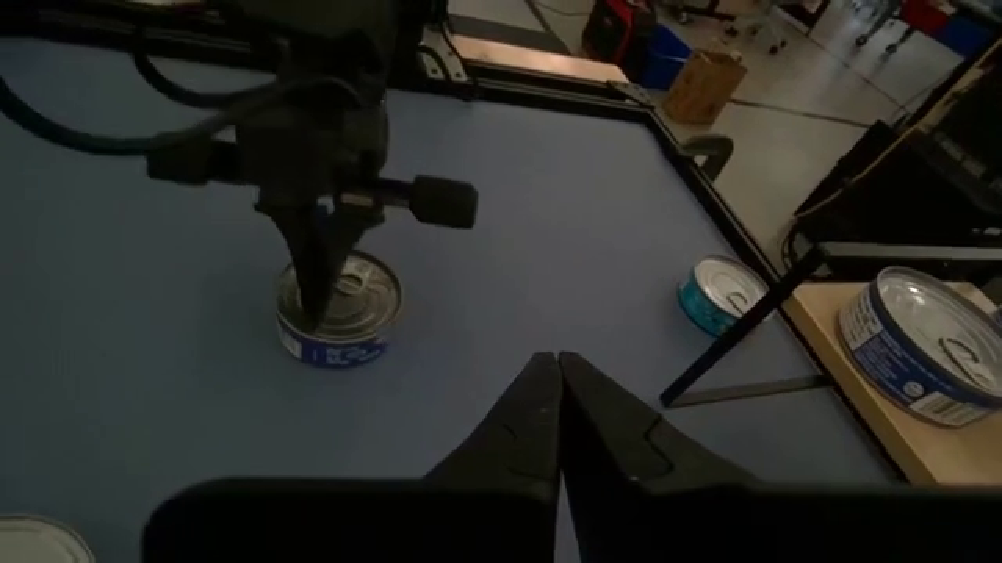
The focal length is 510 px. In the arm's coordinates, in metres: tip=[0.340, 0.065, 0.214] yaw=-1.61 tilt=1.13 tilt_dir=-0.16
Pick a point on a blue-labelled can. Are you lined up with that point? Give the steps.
Blue-labelled can: pixel (338, 318)
Where the gripper would land if it went straight down: below the image
Offset right in the image: about -0.074 m
Offset up in the image: about 0.155 m
Image right, in the arm's axes = (cos(yaw), sin(yaw)) = (cos(-1.61), sin(-1.61)) = (-0.039, -0.999)
Image up, in the arm's axes = (-sin(yaw), cos(yaw)) = (0.999, -0.039)
Move = offset right * image right + offset up * image up = -0.074 * (-0.039, -0.999) + 0.155 * (0.999, -0.039) = (0.158, 0.068) m
Goal = tip + move = (0.340, 0.065) + (0.158, 0.068) = (0.498, 0.133) m
Distance to move = sqrt(0.158^2 + 0.068^2) = 0.172 m
Lined up (within 0.02 m)? 0.172 >= 0.02, so no
